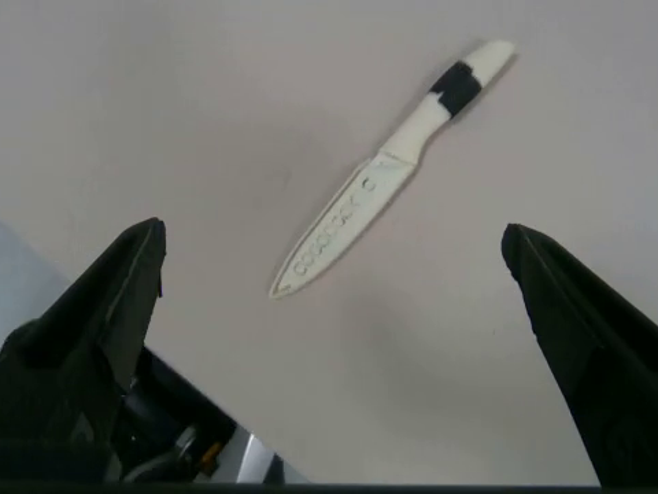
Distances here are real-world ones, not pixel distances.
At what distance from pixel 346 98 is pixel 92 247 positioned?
191mm

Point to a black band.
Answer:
(457, 88)

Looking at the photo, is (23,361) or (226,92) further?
(226,92)

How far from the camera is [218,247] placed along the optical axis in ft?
0.92

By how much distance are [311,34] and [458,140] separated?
0.12 m

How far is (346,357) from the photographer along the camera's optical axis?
0.27m

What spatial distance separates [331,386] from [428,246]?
0.337 feet

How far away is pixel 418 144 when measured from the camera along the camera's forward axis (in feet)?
0.92

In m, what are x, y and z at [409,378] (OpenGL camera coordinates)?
(0.046, -0.077, -0.267)

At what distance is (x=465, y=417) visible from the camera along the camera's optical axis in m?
0.26

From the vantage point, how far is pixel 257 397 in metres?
0.27

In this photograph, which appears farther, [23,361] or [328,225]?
[328,225]

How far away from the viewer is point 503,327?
271 mm

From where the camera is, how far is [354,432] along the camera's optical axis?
0.26 metres

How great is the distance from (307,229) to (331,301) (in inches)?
1.82

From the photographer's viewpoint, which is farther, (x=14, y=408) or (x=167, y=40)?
(x=167, y=40)

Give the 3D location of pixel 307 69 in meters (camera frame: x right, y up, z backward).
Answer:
(-0.015, 0.119, -0.300)

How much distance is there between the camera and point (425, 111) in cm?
28.0
